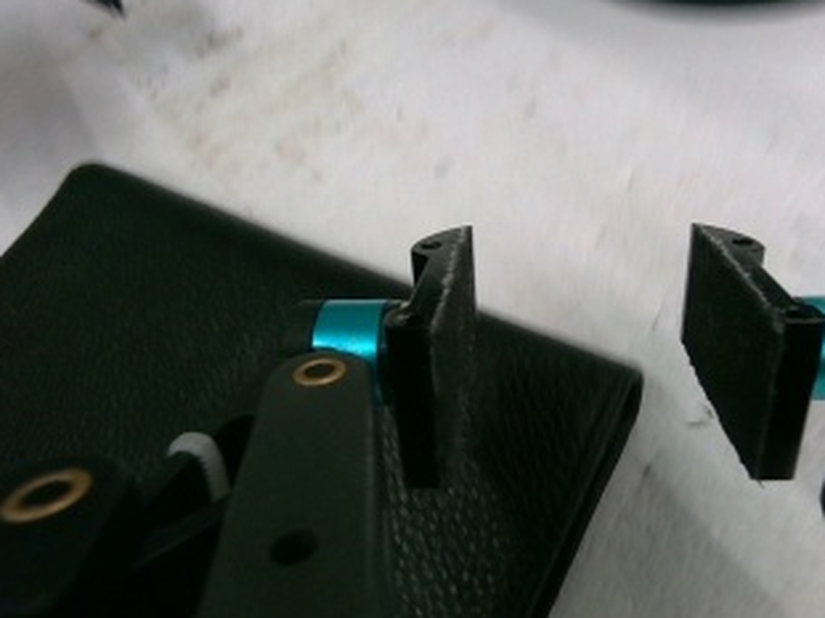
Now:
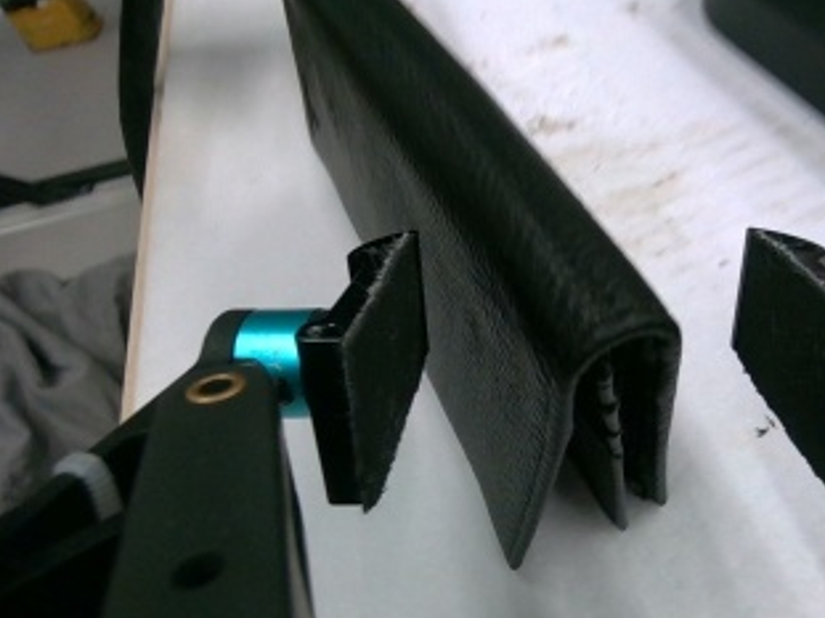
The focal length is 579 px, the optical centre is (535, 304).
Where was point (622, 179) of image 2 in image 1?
[295, 67]
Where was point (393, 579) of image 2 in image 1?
hidden
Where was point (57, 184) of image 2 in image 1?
out of view
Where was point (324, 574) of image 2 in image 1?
hidden
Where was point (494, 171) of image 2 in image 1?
moved
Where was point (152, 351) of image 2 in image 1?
out of view
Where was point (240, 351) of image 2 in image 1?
on the gripper
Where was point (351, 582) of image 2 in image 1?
hidden
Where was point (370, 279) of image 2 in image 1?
on the gripper
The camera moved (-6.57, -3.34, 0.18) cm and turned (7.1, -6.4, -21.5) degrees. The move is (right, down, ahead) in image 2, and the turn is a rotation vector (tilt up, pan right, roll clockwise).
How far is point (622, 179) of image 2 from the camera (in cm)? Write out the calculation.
Match in image 1: (295, 67)
Lens distortion: small
Corrected for the turn = (295, 67) rotated by (-7.1, 6.4, 21.5) degrees = (457, 98)
Shift in x = 457 − 622 = -165 px
Pixels from centre = 457 − 535 = -78 px
Depth = (focal length × move right − pixels from centre × move ahead) ÷ shift = (579 × (-6.57) − (-78) × 0.18) ÷ (-165) = (-3804.03 − (-14.04)) ÷ (-165) = -3789.99 ÷ (-165) = 23.0 cm
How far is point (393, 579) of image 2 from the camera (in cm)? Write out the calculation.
Match in image 1: hidden, so can't triangulate
Estimated depth ≈ 14.4 cm
